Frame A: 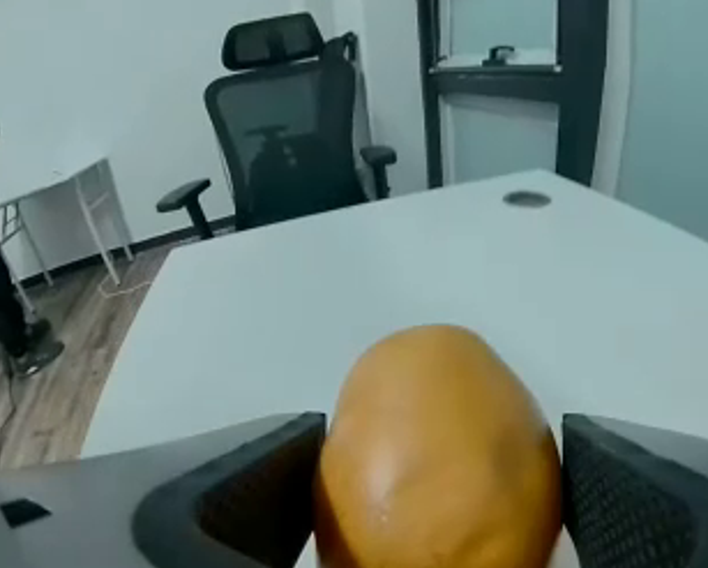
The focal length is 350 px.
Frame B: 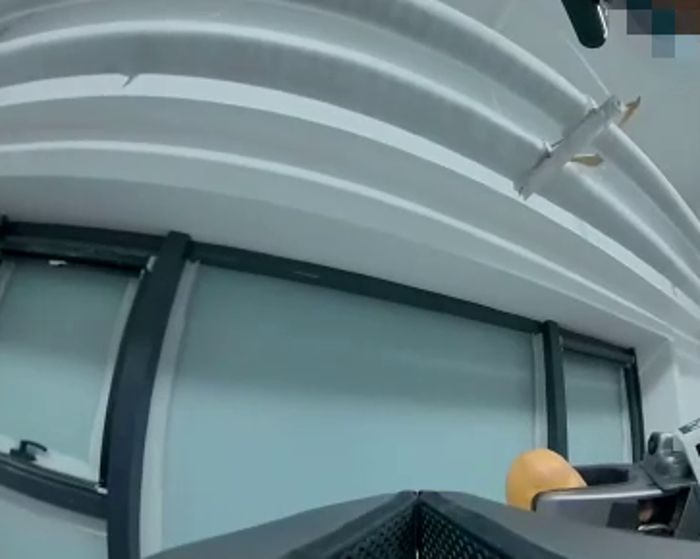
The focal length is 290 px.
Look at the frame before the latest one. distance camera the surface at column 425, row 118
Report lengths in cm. 157.0 centimeters
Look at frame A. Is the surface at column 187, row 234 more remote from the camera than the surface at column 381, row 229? yes
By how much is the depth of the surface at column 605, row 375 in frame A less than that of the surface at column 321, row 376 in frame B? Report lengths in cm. 82.2 centimeters
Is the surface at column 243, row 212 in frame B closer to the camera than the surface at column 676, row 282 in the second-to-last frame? no
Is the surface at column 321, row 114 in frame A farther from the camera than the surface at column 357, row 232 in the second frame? yes
